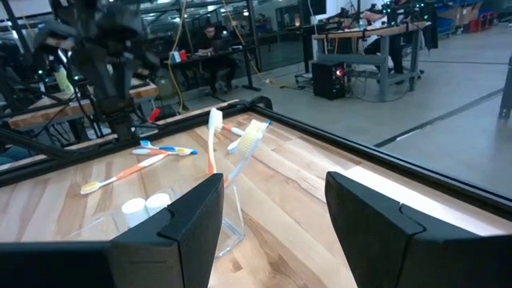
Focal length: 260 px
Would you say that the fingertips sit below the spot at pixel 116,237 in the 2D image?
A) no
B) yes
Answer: A
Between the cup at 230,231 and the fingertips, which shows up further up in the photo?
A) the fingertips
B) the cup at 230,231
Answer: A
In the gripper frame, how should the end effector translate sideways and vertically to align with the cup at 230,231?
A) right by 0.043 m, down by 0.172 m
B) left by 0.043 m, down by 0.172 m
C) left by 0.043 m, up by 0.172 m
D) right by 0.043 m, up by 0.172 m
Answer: B
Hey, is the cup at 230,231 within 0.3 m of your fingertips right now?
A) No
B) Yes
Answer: B
